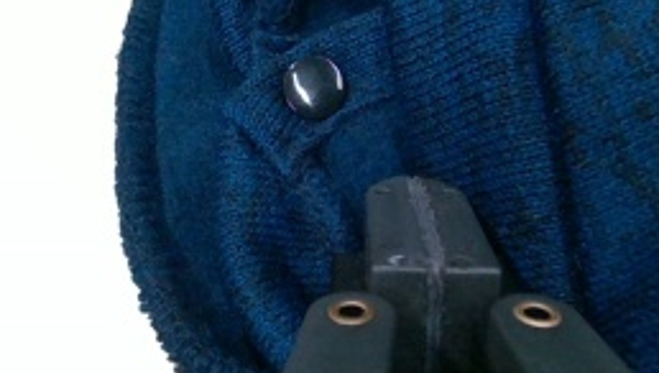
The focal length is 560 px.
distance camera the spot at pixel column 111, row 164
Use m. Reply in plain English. It's about 0.140 meters away.
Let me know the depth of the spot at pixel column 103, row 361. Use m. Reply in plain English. Depth: 0.119 meters.
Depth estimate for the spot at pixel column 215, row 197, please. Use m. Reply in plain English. I'd estimate 0.124 meters.
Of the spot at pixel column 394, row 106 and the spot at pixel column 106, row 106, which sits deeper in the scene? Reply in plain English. The spot at pixel column 106, row 106.
